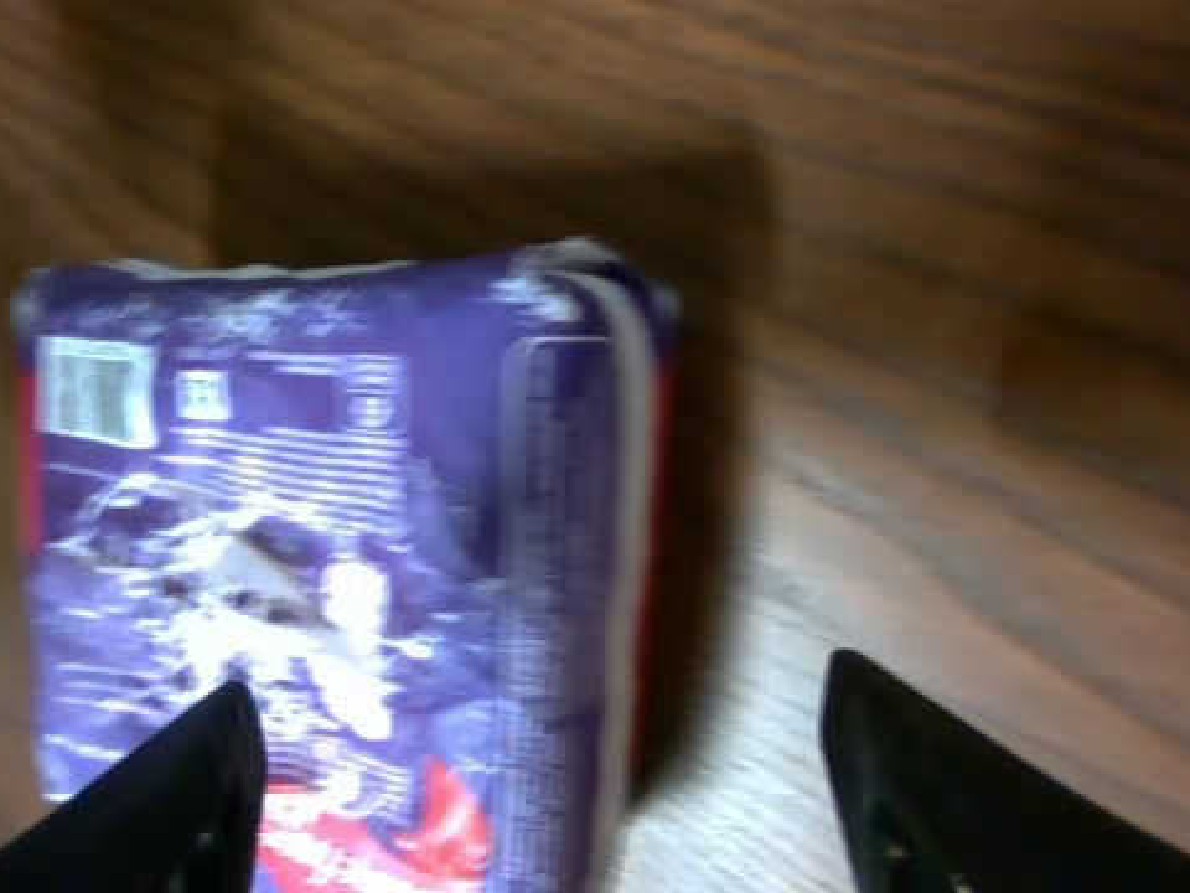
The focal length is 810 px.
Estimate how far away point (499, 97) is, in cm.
15.8
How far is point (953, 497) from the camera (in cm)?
12.8
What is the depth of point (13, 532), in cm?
27.9
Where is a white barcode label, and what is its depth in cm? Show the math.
Pixel: (97, 373)
Opposite edges: (97, 341), (97, 440)
Size in the image = 440 - 341 = 99 px
Actual size ≈ 1.8 cm
Distance from the camera = focal length · actual size / size in the image = 810 · 1.8 / 99 = 14.7 cm
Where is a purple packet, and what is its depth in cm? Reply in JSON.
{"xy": [340, 450], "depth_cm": 12.1}
